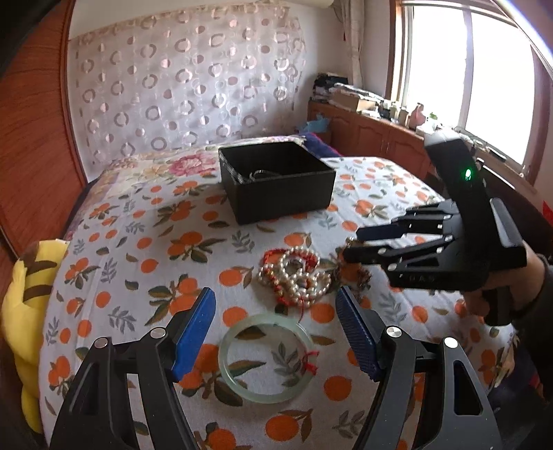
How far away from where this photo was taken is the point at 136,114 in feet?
4.582

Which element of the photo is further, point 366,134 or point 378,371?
point 366,134

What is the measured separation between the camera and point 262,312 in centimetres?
16.8

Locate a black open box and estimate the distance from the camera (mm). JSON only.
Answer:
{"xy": [277, 179], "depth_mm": 223}

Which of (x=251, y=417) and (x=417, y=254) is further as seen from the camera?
(x=417, y=254)

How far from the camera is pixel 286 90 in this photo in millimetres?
1798

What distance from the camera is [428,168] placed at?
1.048 meters

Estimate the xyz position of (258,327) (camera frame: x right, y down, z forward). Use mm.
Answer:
(-14, 73, 158)

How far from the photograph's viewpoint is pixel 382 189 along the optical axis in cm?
34.2

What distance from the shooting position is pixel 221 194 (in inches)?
11.86

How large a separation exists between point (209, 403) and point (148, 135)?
7.062 feet

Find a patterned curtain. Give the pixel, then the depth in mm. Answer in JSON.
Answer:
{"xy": [186, 82], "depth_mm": 1425}

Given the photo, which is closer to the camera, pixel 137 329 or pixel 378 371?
pixel 378 371

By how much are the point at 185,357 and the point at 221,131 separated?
7.129 ft

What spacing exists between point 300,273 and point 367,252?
6.6cm

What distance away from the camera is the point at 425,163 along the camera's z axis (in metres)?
1.056

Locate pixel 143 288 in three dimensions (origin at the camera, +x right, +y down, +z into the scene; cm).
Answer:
(-13.0, 5.2, 17.5)

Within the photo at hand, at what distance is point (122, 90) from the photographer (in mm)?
1178

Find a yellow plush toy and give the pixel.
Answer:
(20, 305)

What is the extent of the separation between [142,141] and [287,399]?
7.209 feet

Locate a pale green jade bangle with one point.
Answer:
(265, 358)
